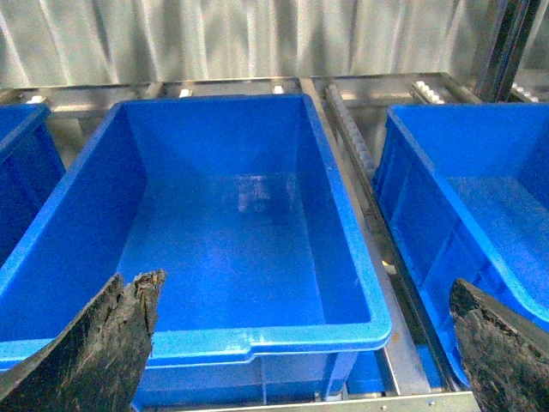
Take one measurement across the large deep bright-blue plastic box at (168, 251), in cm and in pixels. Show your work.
True span: about 35.9 cm
Opposite edges: (10, 257), (364, 245)
Span in pixels = sqrt((364 - 10)^2 + (257 - 245)^2) = 354 px
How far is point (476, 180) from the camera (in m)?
0.741
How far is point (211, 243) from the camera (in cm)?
59.6
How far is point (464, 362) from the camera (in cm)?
9.4
